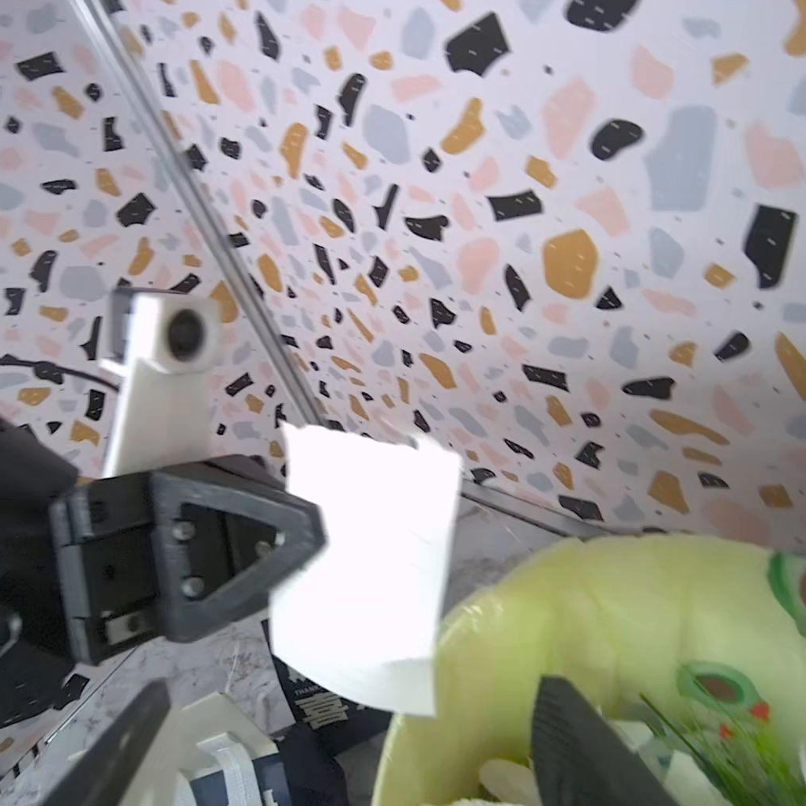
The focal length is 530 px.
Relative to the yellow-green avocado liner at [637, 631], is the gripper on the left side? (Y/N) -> Y
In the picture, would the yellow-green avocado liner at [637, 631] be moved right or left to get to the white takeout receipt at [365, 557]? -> left
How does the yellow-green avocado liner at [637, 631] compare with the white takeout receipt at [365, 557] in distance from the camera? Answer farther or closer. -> farther
